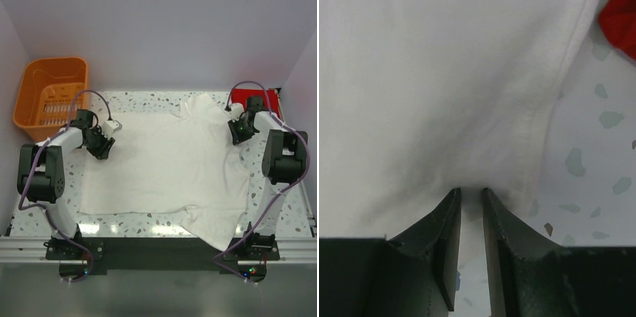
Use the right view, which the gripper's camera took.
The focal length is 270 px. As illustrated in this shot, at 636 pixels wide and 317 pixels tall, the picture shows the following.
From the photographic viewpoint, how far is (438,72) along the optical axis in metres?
0.122

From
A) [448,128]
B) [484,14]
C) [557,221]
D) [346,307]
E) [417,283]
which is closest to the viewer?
[346,307]

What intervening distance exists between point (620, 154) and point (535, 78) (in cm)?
6.3

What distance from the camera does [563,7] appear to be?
110 millimetres

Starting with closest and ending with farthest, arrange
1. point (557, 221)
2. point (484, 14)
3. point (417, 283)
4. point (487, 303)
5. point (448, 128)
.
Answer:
point (417, 283) → point (484, 14) → point (448, 128) → point (557, 221) → point (487, 303)

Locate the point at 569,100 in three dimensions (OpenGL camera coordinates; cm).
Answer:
(4.4, 2.8, -12.8)

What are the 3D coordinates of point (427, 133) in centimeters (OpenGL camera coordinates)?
(-2.5, 1.3, -13.5)

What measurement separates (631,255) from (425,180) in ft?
0.410

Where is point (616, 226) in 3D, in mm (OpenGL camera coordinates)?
(85, -42, -162)

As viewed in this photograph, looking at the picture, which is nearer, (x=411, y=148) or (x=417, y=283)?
(x=417, y=283)

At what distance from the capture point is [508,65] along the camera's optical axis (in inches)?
4.77

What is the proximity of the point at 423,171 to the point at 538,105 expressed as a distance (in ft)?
0.228

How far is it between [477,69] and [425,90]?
0.086 ft

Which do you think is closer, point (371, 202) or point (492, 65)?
point (492, 65)

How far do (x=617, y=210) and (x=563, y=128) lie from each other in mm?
64

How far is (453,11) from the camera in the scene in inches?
4.38

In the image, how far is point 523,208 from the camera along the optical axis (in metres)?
0.155

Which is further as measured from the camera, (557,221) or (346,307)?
(557,221)

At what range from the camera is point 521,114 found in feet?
0.430

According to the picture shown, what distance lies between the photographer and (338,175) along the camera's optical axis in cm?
14.6

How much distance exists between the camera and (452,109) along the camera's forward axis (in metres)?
0.129

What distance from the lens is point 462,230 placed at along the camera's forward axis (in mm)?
163

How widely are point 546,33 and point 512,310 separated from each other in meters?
0.107
